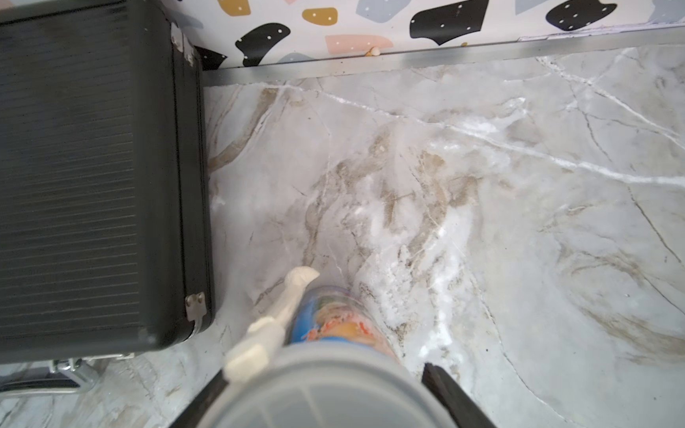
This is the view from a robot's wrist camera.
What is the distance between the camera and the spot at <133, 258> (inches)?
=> Maybe 5 in.
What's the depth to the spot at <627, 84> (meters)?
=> That's 0.21 m.
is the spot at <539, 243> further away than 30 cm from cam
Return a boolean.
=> False
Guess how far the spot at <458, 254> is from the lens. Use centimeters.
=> Approximately 20 cm.
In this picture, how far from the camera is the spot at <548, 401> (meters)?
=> 0.18 m or so.
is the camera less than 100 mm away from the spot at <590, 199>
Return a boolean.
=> False
